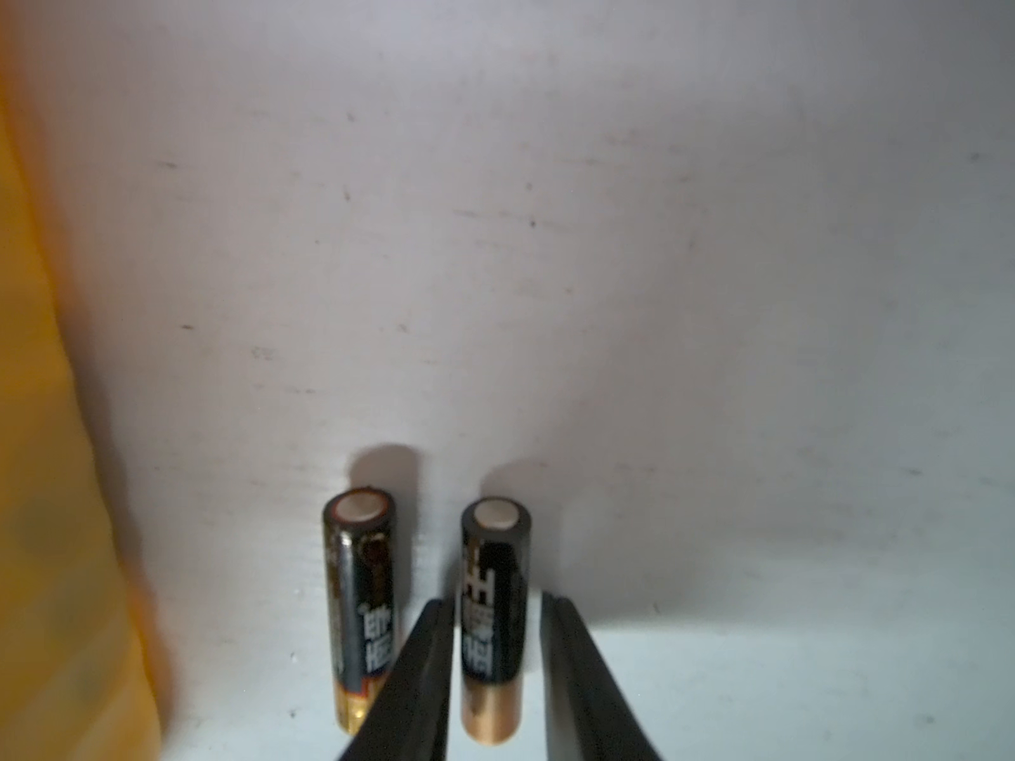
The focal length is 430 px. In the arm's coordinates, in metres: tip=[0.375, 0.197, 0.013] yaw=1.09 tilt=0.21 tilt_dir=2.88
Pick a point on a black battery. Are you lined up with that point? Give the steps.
Black battery: at (493, 593)
Spot straight below the gripper: (492, 622)
Error right in the picture ≈ 0.001 m
Error up in the picture ≈ 0.016 m
Picture right, in the arm's axes = (cos(yaw), sin(yaw)) = (cos(1.09), sin(1.09)) = (0.462, 0.887)
Picture up, in the arm's axes = (-sin(yaw), cos(yaw)) = (-0.887, 0.462)
Move = error right · picture right + error up · picture up = 0.001 · (0.462, 0.887) + 0.016 · (-0.887, 0.462) = (-0.014, 0.008) m
Goal = tip + move = (0.375, 0.197) + (-0.014, 0.008) = (0.361, 0.205) m
Length of the move = √((-0.014)² + 0.008²) = 0.016 m
Lined up (within 0.02 m)? 0.016 < 0.02, so yes
